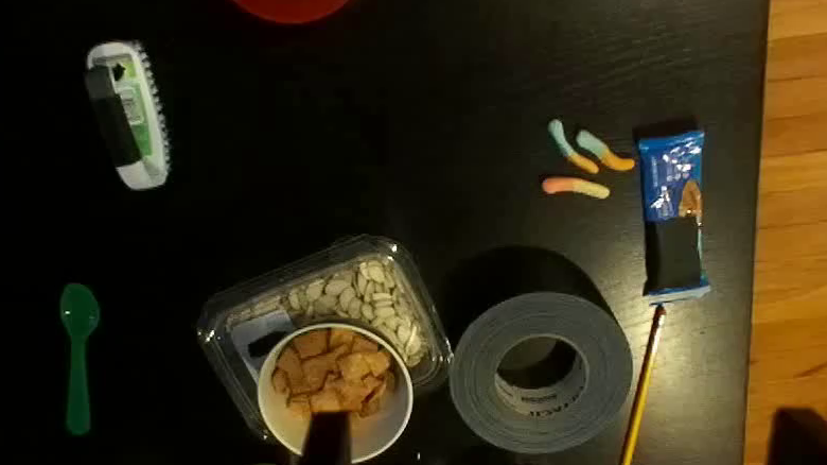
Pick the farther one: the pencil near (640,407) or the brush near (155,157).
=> The pencil is more distant.
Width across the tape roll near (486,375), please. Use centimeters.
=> Maybe 15.6 cm.
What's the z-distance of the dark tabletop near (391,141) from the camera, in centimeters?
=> Around 61.6 cm.
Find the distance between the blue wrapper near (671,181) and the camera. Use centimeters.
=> Around 62.0 cm.
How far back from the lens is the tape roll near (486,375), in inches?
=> The tape roll near (486,375) sits about 26.3 in away.
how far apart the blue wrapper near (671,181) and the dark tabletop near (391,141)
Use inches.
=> About 8.9 in.
